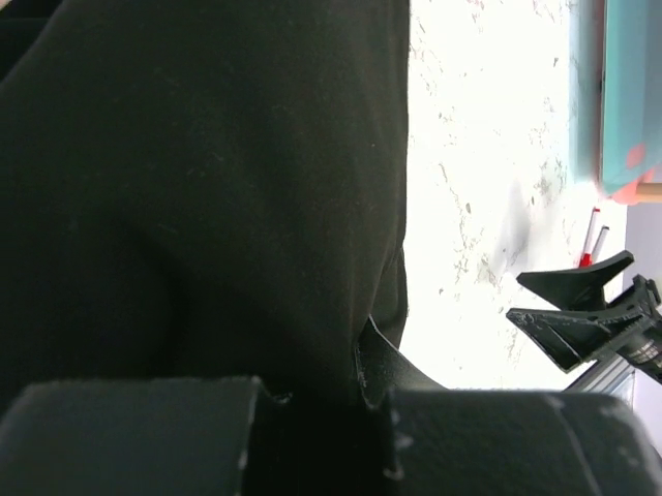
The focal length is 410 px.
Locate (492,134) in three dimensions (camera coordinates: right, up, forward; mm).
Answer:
(181, 134, 468)

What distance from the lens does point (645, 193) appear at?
2.057ft

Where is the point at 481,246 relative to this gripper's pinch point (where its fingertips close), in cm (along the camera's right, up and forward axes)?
(17.9, 2.3, 34.7)

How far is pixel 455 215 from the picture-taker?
45.8 centimetres

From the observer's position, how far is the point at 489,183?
482 mm

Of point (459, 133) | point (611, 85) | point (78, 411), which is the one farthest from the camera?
point (611, 85)

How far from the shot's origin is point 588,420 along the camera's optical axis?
31 millimetres

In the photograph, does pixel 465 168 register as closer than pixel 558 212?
Yes

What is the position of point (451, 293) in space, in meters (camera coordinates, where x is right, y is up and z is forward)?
(0.136, -0.053, 0.482)

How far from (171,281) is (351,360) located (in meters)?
0.042

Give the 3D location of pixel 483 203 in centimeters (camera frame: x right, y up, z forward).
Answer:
(17.5, 5.6, 48.3)

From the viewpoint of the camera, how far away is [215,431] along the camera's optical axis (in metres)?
0.031

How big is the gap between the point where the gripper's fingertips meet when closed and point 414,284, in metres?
0.307

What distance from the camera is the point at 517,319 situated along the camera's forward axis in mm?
434

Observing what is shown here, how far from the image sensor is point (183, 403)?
0.032 metres

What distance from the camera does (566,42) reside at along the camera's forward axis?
20.19 inches

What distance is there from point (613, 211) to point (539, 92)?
303 millimetres

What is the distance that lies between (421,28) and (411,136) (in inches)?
3.98

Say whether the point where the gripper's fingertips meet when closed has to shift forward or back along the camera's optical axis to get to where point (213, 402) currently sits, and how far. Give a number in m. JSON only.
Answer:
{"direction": "back", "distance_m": 0.117}

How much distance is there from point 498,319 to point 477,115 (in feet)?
0.889

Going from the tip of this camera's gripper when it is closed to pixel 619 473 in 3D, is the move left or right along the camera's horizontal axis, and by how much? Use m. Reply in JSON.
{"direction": "right", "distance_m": 0.022}

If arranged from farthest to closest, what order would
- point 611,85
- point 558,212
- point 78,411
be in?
point 558,212
point 611,85
point 78,411

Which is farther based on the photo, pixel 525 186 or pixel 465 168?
pixel 525 186

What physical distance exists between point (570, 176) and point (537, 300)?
18.5cm

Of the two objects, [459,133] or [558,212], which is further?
[558,212]

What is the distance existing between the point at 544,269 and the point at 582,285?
0.113m

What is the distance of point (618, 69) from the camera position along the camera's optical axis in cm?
51.8
